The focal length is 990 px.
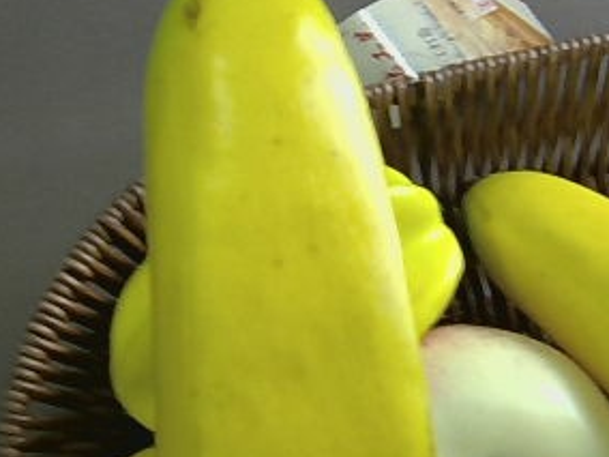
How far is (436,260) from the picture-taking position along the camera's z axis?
0.27 m

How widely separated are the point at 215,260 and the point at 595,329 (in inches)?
6.06

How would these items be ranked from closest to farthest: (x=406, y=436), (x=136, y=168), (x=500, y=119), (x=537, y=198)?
(x=406, y=436), (x=537, y=198), (x=500, y=119), (x=136, y=168)

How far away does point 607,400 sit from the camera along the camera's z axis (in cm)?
26.1

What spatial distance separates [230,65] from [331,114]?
0.02 m

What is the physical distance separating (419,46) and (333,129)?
0.21m

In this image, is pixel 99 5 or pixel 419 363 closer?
pixel 419 363

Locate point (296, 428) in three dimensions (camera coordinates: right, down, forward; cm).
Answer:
(-0.1, 2.5, 12.3)

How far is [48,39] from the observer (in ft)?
1.12

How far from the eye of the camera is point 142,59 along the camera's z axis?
342mm

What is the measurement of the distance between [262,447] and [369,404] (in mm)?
14

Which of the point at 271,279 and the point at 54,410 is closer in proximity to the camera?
the point at 271,279

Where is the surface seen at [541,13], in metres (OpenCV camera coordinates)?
(0.081, -0.074, 0.354)

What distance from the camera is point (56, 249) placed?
32.7 centimetres

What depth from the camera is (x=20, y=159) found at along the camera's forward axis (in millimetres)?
333

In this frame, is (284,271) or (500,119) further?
(500,119)

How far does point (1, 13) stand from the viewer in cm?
34.2

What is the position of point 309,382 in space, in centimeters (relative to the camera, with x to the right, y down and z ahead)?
(0.1, 1.9, 12.4)

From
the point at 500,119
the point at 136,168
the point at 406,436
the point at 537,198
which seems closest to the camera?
the point at 406,436

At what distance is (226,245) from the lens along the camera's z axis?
0.13 metres

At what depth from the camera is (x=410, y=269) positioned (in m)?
0.27

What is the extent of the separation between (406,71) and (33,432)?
0.17 metres

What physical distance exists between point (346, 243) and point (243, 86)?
0.088 ft
